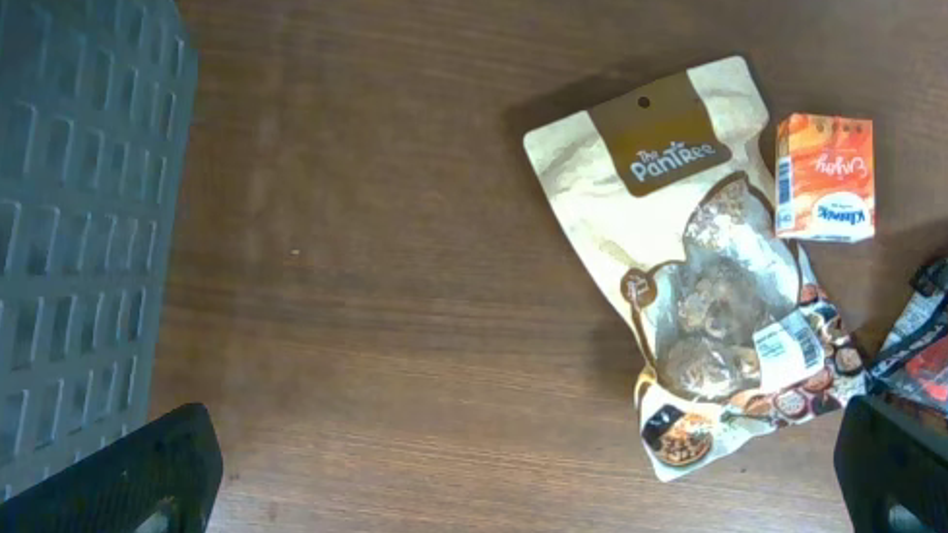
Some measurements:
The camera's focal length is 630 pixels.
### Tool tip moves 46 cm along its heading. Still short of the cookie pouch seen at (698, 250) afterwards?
No.

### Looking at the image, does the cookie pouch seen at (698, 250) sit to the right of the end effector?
Yes.

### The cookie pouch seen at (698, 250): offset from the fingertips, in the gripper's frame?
9.9 cm to the right, 11.3 cm down, 25.5 cm forward.

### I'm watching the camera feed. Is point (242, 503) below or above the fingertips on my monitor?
Below.

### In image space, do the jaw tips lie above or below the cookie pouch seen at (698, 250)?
Below.

